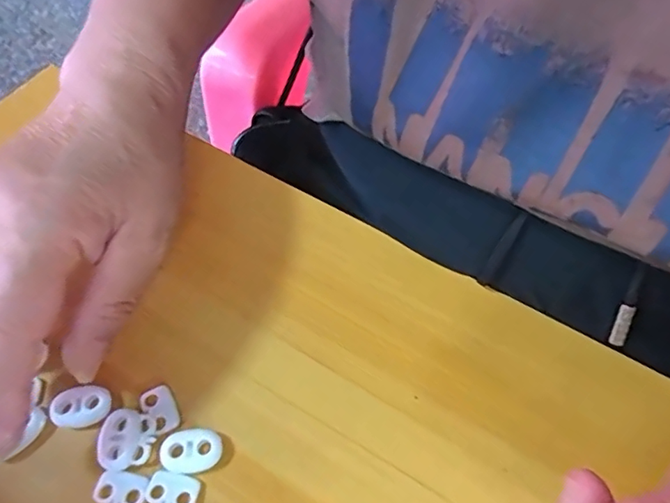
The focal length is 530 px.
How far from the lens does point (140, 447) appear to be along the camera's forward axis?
0.198 metres

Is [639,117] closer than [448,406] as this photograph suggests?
Yes

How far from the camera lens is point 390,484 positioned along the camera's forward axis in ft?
0.649

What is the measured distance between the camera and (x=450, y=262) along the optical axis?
242mm

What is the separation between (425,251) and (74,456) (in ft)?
0.552

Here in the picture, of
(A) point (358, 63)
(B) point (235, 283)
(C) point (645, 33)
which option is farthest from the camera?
(B) point (235, 283)

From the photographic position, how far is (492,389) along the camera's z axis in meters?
0.218

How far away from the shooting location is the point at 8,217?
0.167m

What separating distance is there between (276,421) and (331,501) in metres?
0.036

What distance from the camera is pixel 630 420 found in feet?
0.661

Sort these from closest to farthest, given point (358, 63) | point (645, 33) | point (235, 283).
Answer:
point (645, 33), point (358, 63), point (235, 283)

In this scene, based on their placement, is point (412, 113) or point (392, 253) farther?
point (392, 253)

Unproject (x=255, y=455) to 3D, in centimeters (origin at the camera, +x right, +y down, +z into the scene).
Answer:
(-3.0, 7.8, 20.2)

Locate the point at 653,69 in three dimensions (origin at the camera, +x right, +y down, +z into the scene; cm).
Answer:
(10.1, -5.7, 16.6)

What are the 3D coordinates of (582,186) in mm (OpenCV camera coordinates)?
(85, -22, 181)

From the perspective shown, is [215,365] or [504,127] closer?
[504,127]

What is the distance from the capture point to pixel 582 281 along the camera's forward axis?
0.217 meters

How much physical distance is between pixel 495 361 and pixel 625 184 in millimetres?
90

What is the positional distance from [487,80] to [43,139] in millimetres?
158

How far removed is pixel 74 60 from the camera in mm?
222

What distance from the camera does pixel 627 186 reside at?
0.176 m

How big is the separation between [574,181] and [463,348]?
0.281ft

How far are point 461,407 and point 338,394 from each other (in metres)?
0.050
